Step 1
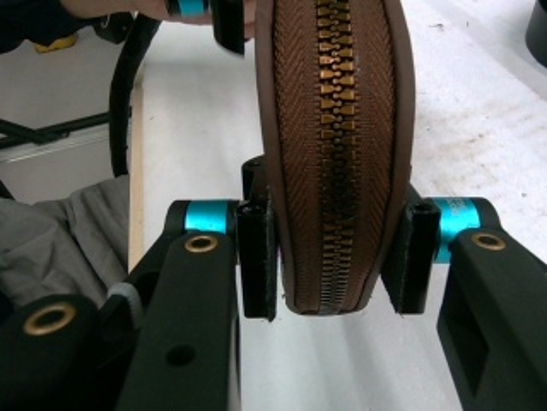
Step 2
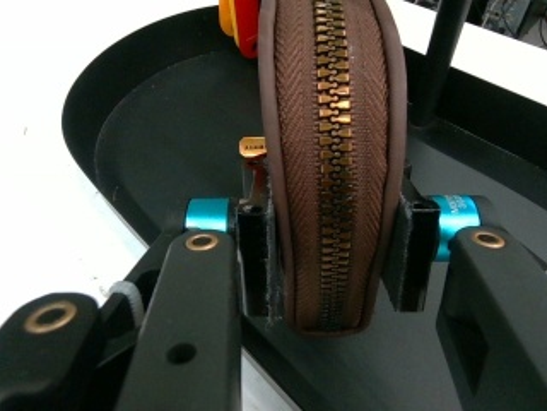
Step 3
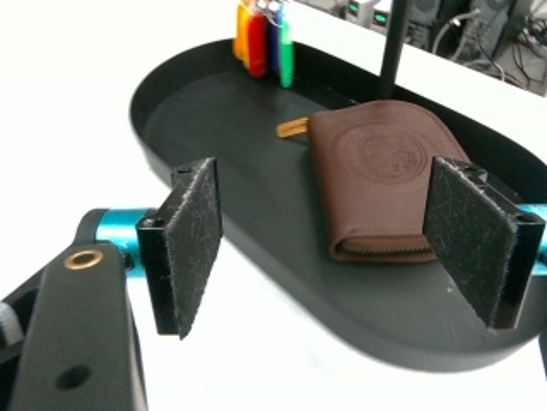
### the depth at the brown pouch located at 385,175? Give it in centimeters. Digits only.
19.7

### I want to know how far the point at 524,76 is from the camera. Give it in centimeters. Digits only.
134.4

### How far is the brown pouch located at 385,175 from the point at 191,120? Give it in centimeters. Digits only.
15.8

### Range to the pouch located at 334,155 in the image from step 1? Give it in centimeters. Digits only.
8.0

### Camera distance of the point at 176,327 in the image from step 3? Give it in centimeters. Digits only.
8.0

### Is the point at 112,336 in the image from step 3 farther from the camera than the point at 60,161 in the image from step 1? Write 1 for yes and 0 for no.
0

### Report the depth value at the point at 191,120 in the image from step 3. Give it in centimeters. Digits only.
28.6

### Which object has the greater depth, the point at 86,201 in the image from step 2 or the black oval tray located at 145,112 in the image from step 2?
black oval tray located at 145,112 in the image from step 2

